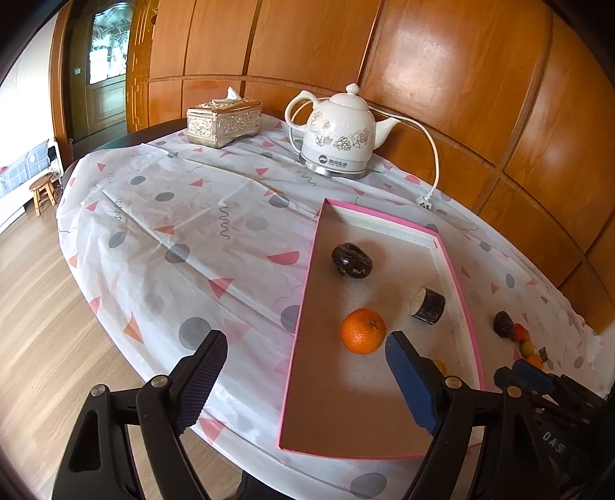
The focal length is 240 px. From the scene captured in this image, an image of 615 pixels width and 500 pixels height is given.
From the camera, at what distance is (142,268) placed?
21.2 centimetres

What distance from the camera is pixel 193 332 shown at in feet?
0.602

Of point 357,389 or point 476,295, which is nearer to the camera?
point 357,389

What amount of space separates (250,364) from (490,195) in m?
0.595

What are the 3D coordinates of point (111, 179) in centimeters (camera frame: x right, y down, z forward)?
(-37.6, -17.0, 31.8)

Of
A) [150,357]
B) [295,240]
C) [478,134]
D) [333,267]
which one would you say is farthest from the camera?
[478,134]

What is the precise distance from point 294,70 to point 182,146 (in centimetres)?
36.5

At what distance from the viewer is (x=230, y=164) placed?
409 millimetres

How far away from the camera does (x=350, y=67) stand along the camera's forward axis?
413 millimetres

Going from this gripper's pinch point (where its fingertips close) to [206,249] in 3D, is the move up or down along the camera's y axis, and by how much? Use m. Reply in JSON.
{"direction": "up", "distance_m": 0.055}

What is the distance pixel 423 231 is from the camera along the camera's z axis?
32.5 cm

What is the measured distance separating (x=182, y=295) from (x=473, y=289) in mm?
399

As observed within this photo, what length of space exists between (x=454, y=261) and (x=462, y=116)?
33.7 centimetres

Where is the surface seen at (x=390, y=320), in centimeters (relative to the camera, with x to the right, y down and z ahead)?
(8.8, 5.5, 22.9)

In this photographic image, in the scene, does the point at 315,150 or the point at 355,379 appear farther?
the point at 315,150

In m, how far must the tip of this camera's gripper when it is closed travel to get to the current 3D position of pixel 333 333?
0.085

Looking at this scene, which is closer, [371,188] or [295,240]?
[295,240]

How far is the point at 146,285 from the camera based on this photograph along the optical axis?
0.662 feet

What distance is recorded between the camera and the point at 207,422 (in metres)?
0.153

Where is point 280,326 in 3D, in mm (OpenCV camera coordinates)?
(-23, 52, 204)

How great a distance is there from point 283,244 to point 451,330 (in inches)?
9.06

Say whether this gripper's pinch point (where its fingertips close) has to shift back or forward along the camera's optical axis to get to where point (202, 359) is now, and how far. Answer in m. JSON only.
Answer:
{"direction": "back", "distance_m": 0.047}

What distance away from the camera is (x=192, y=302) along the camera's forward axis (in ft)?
0.660

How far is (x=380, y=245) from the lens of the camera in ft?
1.030

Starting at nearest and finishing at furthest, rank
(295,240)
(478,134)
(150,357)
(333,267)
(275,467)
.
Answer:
1. (275,467)
2. (150,357)
3. (333,267)
4. (295,240)
5. (478,134)

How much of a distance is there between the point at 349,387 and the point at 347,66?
2.103 feet

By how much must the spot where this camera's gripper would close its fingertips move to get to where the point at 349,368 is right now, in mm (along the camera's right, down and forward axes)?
(38, 52, 56)
